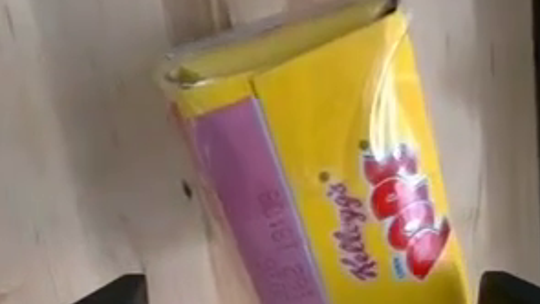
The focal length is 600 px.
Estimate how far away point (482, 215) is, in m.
0.248
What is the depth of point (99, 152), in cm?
21.4
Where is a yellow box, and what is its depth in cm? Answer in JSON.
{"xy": [295, 94], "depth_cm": 9.5}
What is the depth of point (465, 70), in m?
0.232
